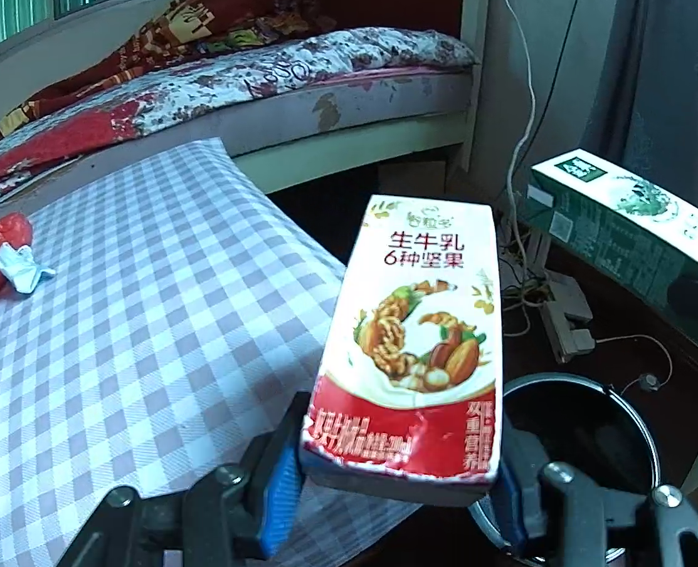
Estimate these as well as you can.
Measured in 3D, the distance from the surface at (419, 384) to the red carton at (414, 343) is 13 mm.
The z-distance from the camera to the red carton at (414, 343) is 107 mm.
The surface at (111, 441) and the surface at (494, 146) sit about 1034 mm from each other.
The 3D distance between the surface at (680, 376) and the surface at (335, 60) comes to 1018 mm.
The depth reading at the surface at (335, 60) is 684 mm.
